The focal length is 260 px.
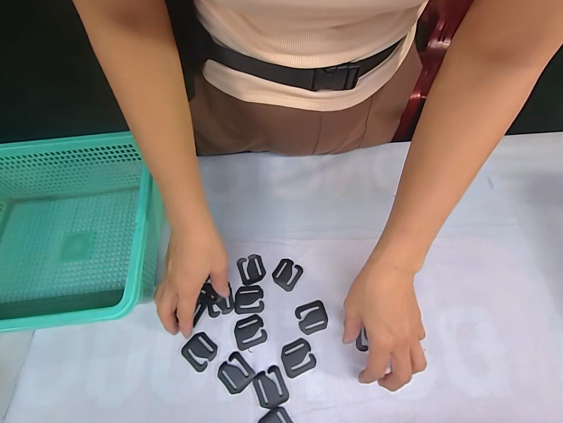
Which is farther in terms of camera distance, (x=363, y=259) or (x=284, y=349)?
(x=363, y=259)

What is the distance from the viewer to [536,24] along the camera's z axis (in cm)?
18.0

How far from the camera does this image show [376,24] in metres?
0.244

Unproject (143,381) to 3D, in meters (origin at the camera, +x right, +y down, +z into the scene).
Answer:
(-0.167, 0.206, 0.319)

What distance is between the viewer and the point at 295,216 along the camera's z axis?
0.406 metres

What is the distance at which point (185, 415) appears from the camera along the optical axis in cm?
30.5

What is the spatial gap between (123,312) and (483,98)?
1.252 ft

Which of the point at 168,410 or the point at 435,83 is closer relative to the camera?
the point at 435,83

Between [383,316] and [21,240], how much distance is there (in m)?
0.514

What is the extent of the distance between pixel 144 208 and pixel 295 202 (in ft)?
0.697

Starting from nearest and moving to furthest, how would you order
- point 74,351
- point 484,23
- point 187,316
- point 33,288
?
point 484,23 < point 187,316 < point 74,351 < point 33,288

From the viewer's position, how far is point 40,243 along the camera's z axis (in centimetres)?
39.5

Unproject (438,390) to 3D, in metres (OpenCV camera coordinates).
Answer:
(0.185, 0.211, 0.309)

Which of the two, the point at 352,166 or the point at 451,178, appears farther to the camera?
the point at 352,166

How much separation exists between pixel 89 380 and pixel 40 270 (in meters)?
0.174

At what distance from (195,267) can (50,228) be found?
29.6cm

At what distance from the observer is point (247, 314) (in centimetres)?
34.8

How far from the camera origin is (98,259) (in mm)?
384

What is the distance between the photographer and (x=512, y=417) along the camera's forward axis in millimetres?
289

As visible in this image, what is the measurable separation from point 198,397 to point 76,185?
362mm

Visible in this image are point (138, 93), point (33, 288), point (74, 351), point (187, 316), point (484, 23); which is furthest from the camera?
point (33, 288)

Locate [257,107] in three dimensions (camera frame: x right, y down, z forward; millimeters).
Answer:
(-29, -126, 320)

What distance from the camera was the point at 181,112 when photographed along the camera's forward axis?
287mm
